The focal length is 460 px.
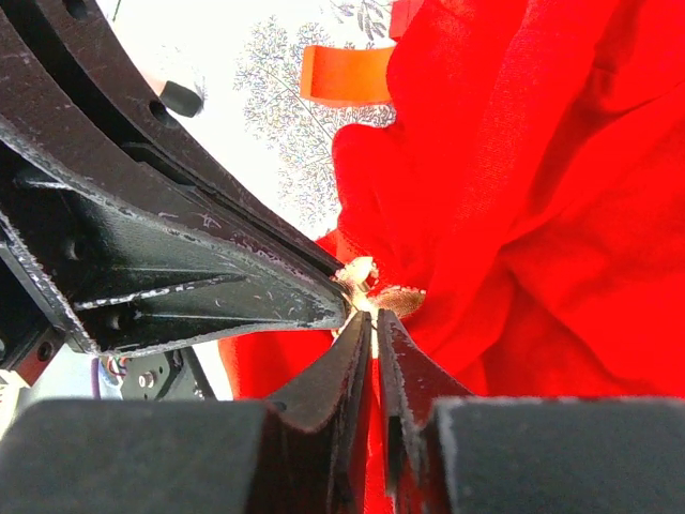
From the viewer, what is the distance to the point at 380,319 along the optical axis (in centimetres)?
13.0

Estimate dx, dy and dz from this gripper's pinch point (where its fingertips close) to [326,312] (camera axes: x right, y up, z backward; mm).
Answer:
(-15, 2, -1)

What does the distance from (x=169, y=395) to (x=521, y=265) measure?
322mm

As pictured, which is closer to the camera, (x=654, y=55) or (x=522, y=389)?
(x=654, y=55)

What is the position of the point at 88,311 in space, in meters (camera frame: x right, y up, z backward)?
(-0.076, -0.016, -0.143)

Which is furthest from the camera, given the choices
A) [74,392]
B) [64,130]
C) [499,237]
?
[74,392]

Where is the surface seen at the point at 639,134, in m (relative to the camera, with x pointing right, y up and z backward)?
(0.096, 0.040, -0.142)

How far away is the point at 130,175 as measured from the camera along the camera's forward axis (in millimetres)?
123

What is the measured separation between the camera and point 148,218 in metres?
0.12

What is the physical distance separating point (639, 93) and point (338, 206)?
0.495 ft

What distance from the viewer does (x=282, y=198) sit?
28.6 cm

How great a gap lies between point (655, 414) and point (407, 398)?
0.158ft

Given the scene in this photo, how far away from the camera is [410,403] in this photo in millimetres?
73

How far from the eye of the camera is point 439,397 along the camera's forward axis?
7.7 cm

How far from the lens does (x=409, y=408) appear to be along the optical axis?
0.231 ft

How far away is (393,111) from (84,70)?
140 millimetres

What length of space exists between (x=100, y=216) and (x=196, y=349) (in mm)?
245

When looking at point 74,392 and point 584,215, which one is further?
point 74,392

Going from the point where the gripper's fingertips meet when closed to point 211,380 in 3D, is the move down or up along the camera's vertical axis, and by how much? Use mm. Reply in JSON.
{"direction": "down", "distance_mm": 71}

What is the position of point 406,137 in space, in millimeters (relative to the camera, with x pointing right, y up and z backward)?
(28, 52, -201)

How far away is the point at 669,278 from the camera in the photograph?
5.63 inches

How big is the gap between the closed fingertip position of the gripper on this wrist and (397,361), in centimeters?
5.3

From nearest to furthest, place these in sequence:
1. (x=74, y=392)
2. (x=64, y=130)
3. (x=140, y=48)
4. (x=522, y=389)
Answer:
(x=64, y=130) → (x=522, y=389) → (x=140, y=48) → (x=74, y=392)

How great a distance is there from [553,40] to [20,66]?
0.443ft

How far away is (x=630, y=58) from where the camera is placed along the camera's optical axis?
0.460ft

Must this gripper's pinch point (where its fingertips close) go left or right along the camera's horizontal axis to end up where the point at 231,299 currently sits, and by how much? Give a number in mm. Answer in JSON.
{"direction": "left", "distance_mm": 46}

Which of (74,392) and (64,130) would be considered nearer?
(64,130)
